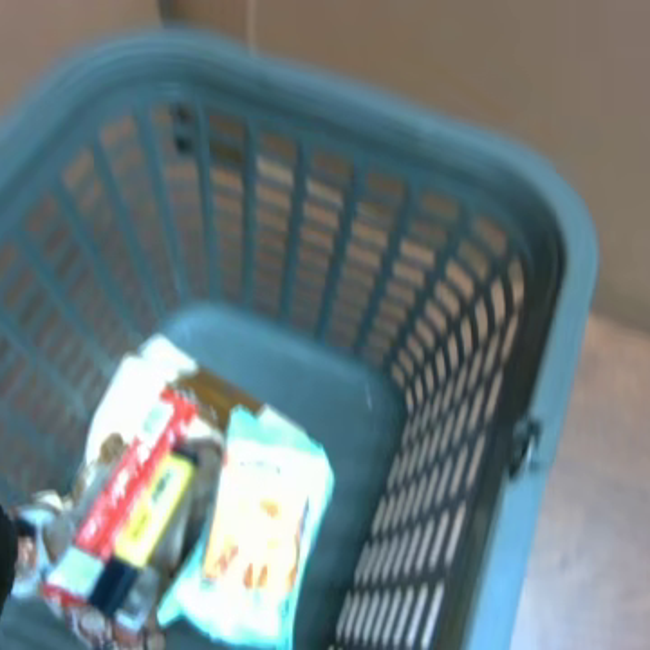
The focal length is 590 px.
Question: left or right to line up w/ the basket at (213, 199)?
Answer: left

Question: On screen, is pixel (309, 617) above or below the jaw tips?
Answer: below

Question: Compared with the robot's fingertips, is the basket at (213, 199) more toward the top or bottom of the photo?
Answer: top

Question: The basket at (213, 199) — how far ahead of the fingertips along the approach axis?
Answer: 33.7 centimetres

